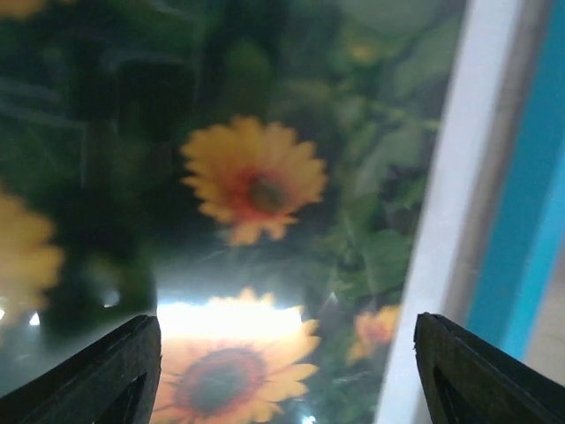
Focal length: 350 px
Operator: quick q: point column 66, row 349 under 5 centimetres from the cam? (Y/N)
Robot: N
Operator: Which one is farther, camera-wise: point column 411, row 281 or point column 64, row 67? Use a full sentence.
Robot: Ranking point column 411, row 281 and point column 64, row 67 by depth, the farther comes out as point column 411, row 281.
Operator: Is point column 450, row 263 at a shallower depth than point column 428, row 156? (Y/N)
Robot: N
